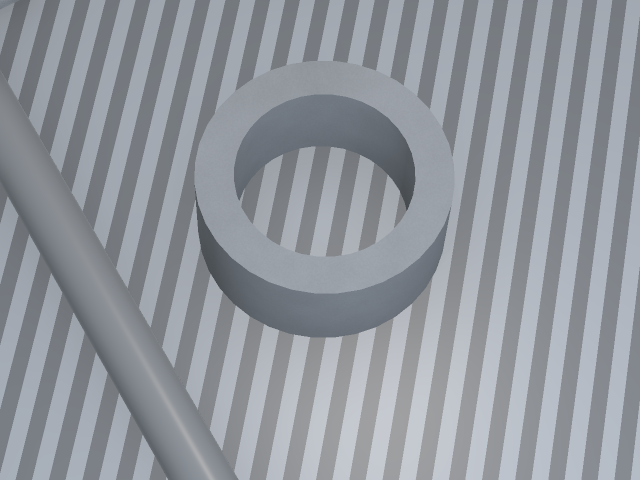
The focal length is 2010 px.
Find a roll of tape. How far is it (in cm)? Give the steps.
Pixel: (336, 121)
Edges: (324, 61), (324, 337)
Apparent size = 337 - 61 = 276 px
True size ~ 11.8 cm
Distance from the camera = focal length * true size / apparent size = 2010 * 11.8 / 276 = 85.9 cm
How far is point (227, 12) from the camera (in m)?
0.929
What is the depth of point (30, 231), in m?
0.862
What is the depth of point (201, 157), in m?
0.843
